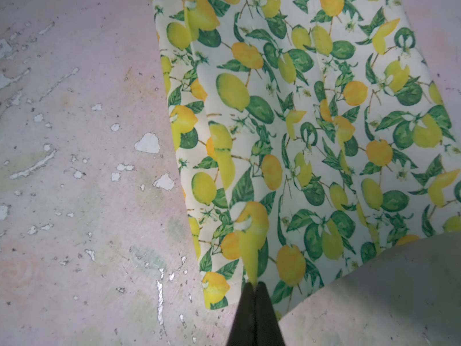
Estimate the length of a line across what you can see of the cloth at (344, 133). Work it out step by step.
Actual size ~ 24.7 cm
Opposite edges: (178, 166), (447, 113)
Apparent size = sqrt((447 - 178)**2 + (166 - 113)**2) = 274 px
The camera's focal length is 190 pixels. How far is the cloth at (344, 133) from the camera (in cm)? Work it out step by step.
Depth = focal length * actual size / apparent size = 190 * 24.7 / 274 = 17.1 cm
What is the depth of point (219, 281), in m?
0.157
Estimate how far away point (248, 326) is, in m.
0.064
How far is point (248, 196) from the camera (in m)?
0.110
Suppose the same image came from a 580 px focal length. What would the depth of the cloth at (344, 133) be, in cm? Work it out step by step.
Depth = focal length * actual size / apparent size = 580 * 24.7 / 274 = 52.3 cm
